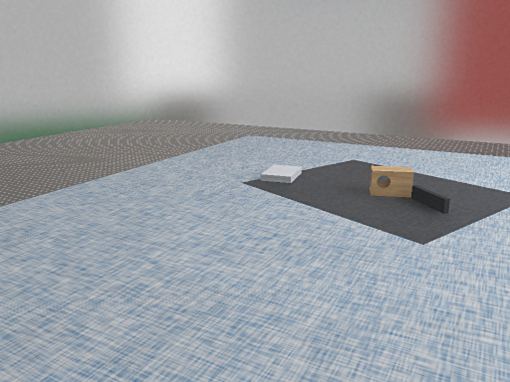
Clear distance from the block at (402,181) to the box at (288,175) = 14.4 cm
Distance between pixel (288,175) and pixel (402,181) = 20.8 cm
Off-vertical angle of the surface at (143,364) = 90 deg
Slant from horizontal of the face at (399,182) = 90 deg
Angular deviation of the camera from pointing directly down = 74 deg
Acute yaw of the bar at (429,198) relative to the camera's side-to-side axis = 74 deg
